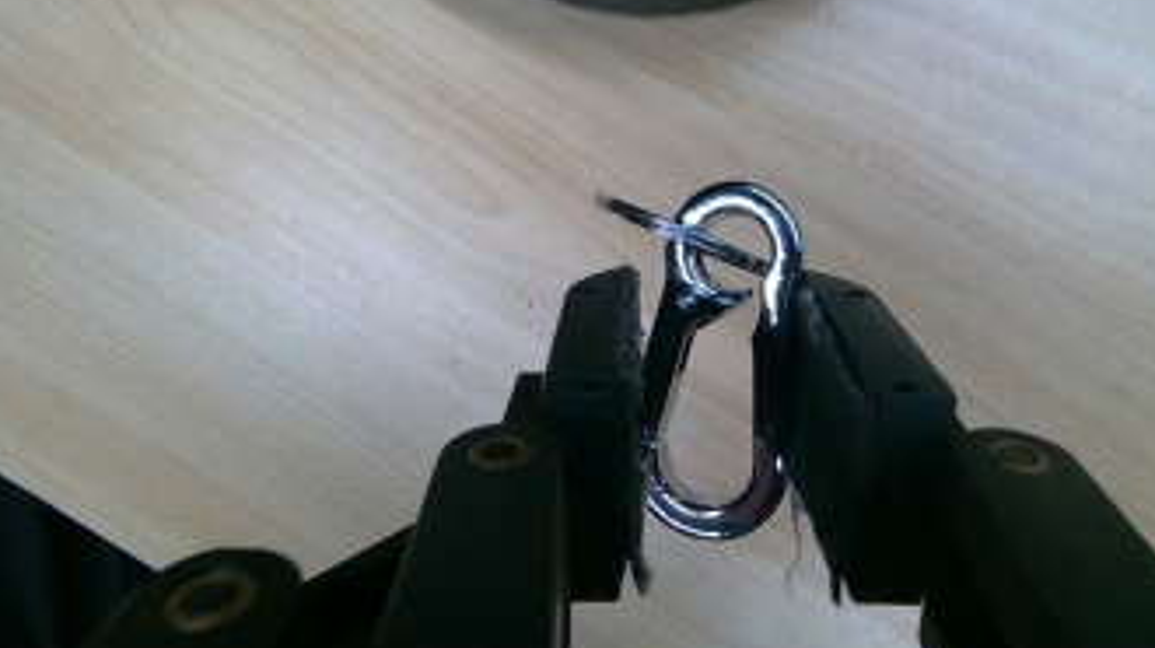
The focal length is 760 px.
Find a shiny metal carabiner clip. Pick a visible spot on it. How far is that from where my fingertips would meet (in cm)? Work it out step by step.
Where the fingertips would meet: at (713, 352), depth: about 11.2 cm
Shiny metal carabiner clip: at (698, 299), depth: about 10.5 cm
Forward = object depth - fingertip depth = 10.5 - 11.2 = -0.7 cm
Right of the fingertips: about -0.3 cm
Down from the fingertips: about -0.8 cm
Distance = sqrt(forward^2 + right^2 + down^2) = sqrt((-0.7)^2 + (-0.3)^2 + (-0.8)^2) = 1.1 cm
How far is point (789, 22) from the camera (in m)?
0.180
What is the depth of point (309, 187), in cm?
19.6
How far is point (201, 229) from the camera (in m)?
0.200
